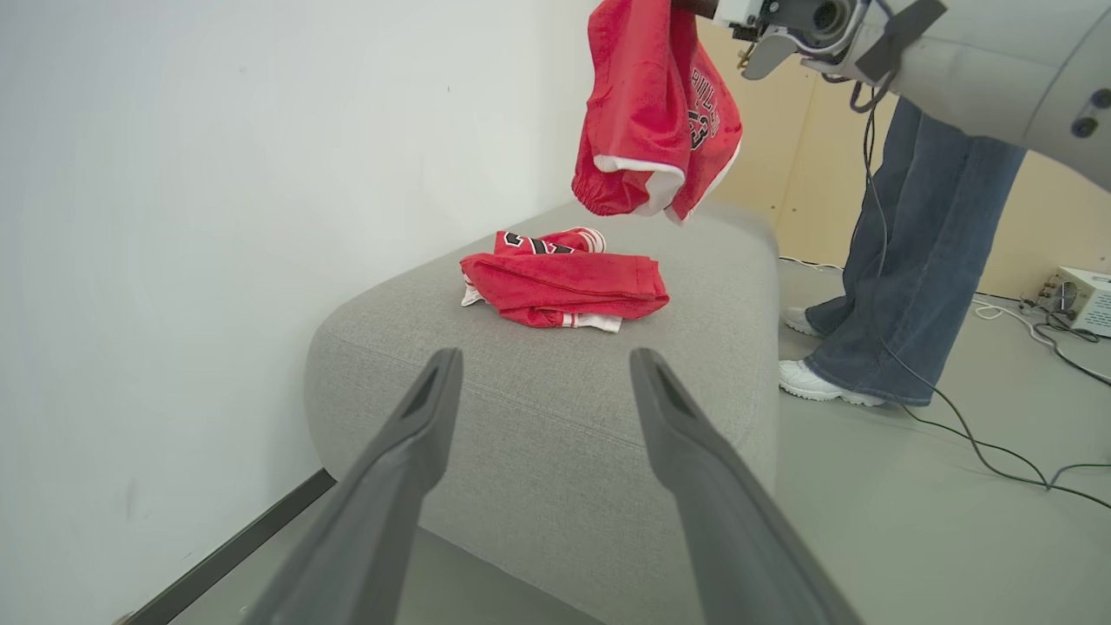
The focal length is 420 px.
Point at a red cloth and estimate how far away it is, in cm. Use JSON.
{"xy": [549, 287], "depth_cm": 45.6}
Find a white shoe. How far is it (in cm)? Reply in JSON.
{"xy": [800, 383], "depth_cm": 92.4}
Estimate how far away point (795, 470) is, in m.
0.748
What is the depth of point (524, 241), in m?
0.477
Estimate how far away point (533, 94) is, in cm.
88.0
